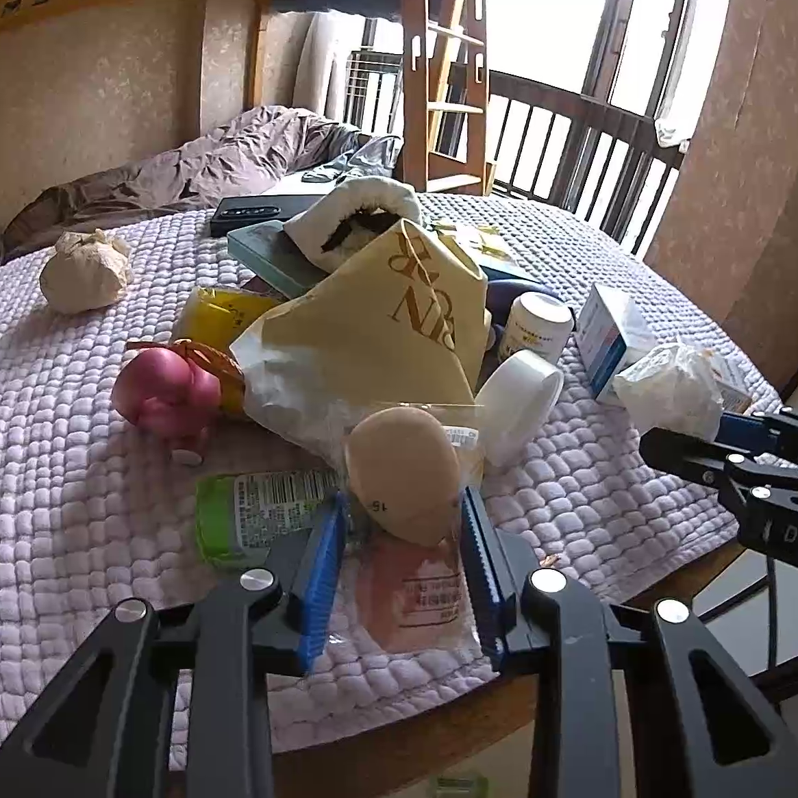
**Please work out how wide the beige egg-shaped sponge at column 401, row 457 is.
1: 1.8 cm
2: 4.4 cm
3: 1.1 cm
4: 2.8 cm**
4

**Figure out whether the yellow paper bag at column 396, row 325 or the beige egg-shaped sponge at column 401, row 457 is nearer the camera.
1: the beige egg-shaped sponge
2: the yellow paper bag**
1

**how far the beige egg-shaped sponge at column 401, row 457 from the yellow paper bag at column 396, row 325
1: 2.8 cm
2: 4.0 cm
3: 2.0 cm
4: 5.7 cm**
4

